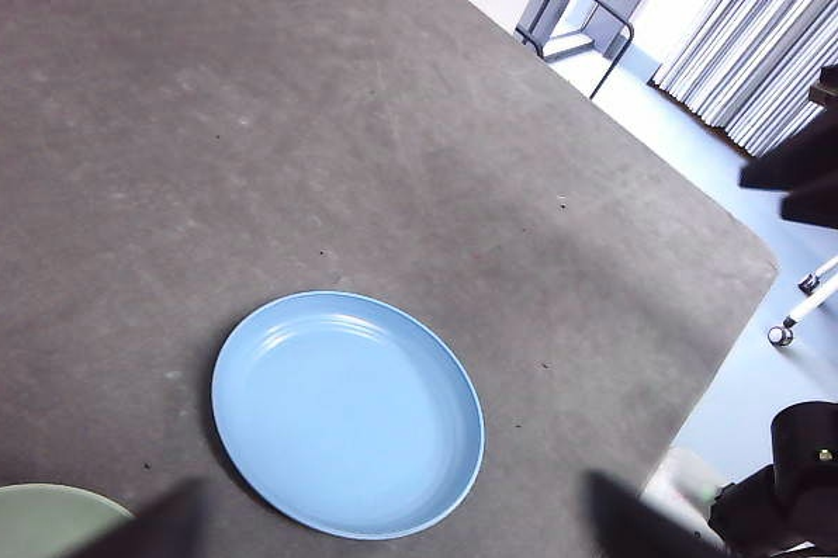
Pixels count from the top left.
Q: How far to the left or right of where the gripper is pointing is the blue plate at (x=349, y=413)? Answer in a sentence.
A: To line the gripper up with the blue plate at (x=349, y=413), it needs to move 37 millimeters to the left.
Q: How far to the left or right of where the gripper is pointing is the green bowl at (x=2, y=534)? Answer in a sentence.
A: To line the gripper up with the green bowl at (x=2, y=534), it needs to move 203 millimeters to the left.
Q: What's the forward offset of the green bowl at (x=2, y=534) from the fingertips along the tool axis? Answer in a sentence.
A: Projected onto the approach axis, the distance from the fingertips to the green bowl at (x=2, y=534) comes to 166 millimeters.
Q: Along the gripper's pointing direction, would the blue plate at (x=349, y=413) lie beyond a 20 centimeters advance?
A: yes
